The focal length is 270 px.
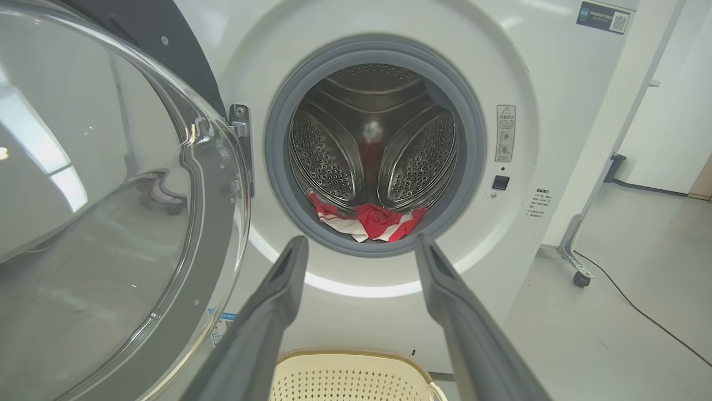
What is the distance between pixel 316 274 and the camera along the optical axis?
0.466m

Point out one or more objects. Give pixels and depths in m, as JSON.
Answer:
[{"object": "clothes", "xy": [369, 221], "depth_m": 0.488}]

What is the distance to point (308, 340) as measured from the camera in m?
0.503

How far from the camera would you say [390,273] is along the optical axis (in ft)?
1.504

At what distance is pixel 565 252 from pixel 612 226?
2.582 feet

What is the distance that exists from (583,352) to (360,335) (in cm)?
61.6

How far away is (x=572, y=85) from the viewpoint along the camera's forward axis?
0.319 m

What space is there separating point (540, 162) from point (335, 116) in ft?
1.286

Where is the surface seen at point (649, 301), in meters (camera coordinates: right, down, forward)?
(1.027, 0.362, 0.897)

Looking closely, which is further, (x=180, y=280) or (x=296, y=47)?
(x=296, y=47)

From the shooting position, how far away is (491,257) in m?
0.420

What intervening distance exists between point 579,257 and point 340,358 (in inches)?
46.36

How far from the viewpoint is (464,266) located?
43.3cm

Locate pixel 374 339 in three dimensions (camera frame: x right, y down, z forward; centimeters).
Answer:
(3.6, 26.0, 49.6)

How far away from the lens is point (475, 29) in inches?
12.16

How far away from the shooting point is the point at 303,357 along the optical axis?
16.90 inches

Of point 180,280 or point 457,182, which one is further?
point 457,182

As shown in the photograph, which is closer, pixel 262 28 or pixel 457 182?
pixel 262 28
